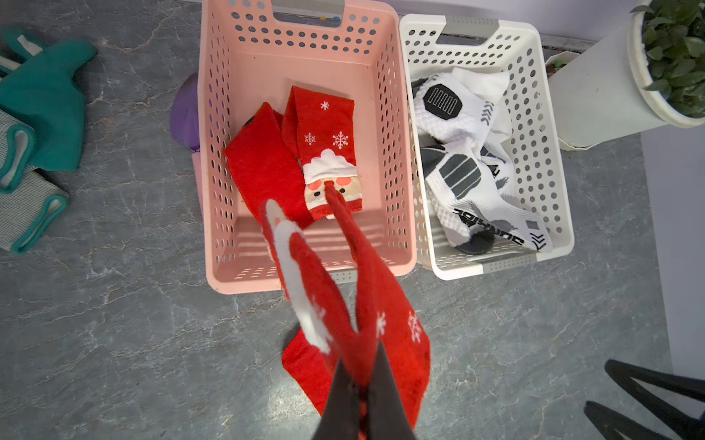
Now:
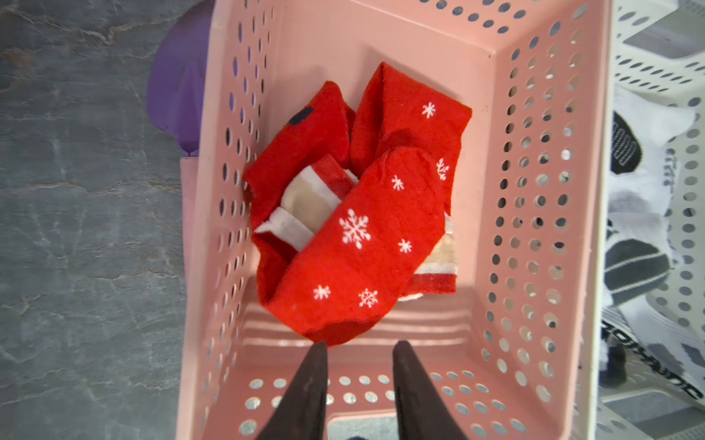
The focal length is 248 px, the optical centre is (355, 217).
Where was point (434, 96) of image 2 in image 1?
[327, 97]
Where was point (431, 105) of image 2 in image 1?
[325, 102]
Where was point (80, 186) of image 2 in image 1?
[142, 181]
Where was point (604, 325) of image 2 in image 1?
[456, 211]
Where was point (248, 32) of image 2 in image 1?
[214, 86]
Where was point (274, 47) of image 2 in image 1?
[233, 90]
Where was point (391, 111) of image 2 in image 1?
[302, 111]
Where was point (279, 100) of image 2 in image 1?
[239, 116]
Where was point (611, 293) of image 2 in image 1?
[451, 188]
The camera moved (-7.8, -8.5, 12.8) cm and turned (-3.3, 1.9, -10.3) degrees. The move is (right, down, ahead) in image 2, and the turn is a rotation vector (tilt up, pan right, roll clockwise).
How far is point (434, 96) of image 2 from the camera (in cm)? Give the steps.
Same point in image 1: (327, 97)
Lens distortion: small, but non-square pixels can throw off triangulation
Estimated depth ≈ 18.7 cm
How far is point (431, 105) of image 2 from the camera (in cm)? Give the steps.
Same point in image 1: (325, 102)
Lens distortion: small
Without the rotation = (325, 102) rotated by (3.3, -1.9, 10.3) degrees = (339, 79)
Parallax in x = 339 - 431 = -92 px
Pixels from centre = 339 - 355 = -16 px
Depth = (focal length * move right - pixels from centre * move ahead) / parallax = (248 * (-7.8) - (-16) * 12.8) / (-92) = (-1934.4 - (-204.8)) / (-92) = -1729.6 / (-92) = 18.8 cm
